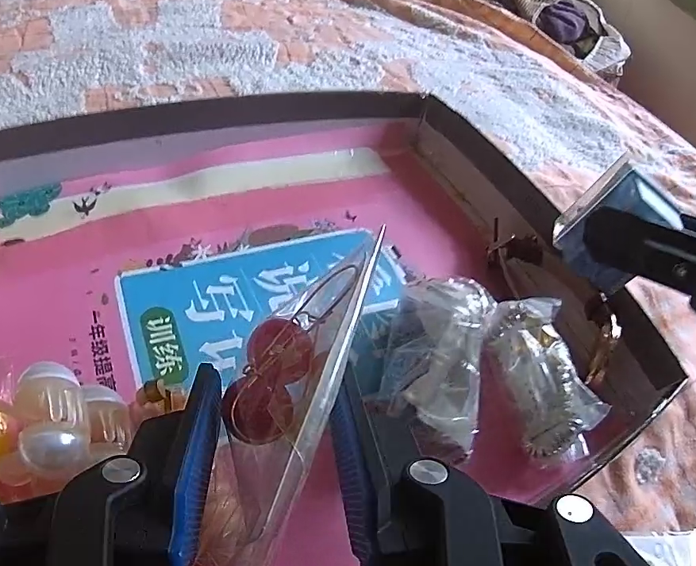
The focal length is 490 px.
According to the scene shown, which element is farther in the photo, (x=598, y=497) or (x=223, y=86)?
(x=223, y=86)

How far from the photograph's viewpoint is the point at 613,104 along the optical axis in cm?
48.9

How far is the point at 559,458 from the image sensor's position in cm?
16.6

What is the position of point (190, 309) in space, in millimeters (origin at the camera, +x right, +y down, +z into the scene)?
(-61, 11, 182)

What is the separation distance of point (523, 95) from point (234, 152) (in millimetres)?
319

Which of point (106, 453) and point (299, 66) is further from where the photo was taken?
point (299, 66)

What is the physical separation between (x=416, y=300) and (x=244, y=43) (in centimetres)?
31.7

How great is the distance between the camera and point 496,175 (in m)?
0.263

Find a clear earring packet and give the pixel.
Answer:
(297, 384)

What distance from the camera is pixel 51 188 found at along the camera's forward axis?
0.209 meters

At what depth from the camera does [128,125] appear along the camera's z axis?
0.218 metres

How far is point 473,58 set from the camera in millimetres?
489

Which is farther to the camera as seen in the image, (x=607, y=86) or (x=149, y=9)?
(x=607, y=86)

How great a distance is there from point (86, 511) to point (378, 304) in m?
0.157

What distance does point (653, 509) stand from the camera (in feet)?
0.575

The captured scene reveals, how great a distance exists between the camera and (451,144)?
28.7 centimetres

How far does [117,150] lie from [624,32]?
72.30 inches

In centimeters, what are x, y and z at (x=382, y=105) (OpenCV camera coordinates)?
(2.3, -10.7, 28.3)
